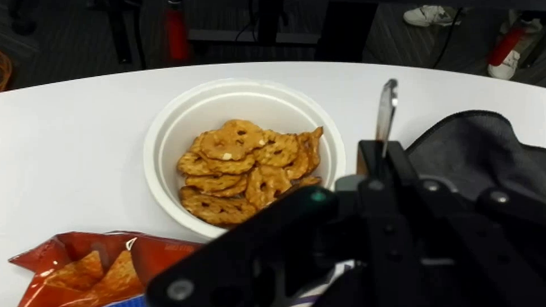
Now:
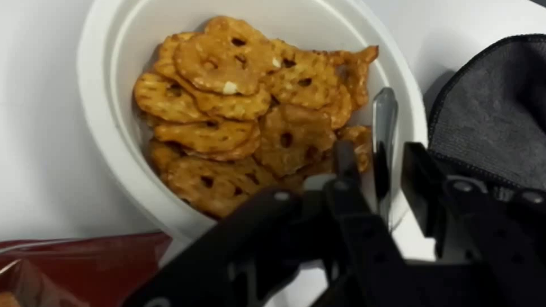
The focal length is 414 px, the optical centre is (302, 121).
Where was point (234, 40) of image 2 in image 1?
[239, 131]
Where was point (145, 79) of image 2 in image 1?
[185, 155]
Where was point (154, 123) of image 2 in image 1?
[187, 177]
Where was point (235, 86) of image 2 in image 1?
[230, 155]
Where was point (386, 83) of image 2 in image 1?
[328, 149]
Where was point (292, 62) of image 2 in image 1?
[273, 141]
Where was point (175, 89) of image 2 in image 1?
[199, 159]
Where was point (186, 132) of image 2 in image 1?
[201, 181]
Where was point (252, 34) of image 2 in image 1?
[250, 128]
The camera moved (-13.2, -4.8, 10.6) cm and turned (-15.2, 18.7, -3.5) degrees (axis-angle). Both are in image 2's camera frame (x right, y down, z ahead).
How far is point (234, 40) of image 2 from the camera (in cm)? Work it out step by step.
Match in image 1: (239, 131)
Lens distortion: small
Without the rotation = (239, 131) rotated by (15.2, -18.7, 3.5) degrees = (85, 4)
Parallax in x = 85 - 234 = -149 px
Pixels from centre = 85 - 302 = -217 px
Depth = (focal length × move right - pixels from centre × move ahead) / parallax = (414 × (-13.2) - (-217) × 10.6) / (-149) = (-5464.8 - (-2300.2)) / (-149) = -3164.6 / (-149) = 21.2 cm
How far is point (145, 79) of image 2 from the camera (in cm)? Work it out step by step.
Match in image 1: (185, 155)
Lens distortion: small
Without the rotation = (185, 155) rotated by (15.2, -18.7, 3.5) degrees = (15, 26)
Parallax in x = 15 - 145 = -130 px
Pixels from centre = 15 - 302 = -287 px
Depth = (focal length × move right - pixels from centre × move ahead) / parallax = (414 × (-13.2) - (-287) × 10.6) / (-130) = (-5464.8 - (-3042.2)) / (-130) = -2422.6 / (-130) = 18.6 cm
